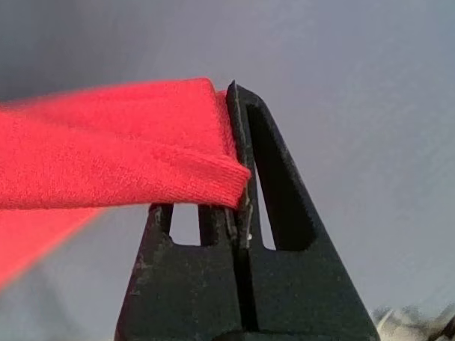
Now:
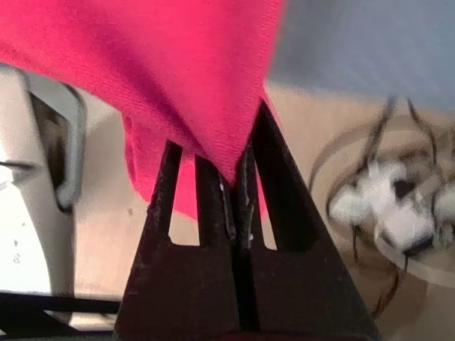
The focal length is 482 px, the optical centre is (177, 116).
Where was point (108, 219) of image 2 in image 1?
out of view
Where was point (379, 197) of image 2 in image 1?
hidden
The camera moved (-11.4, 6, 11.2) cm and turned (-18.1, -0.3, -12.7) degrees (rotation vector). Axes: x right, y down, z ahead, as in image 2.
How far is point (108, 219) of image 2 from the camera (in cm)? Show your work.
Same point in image 1: out of view, so can't triangulate
Depth by eye ≈ 96.2 cm
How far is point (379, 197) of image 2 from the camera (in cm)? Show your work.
Same point in image 1: hidden, so can't triangulate
Depth by eye ≈ 102.6 cm
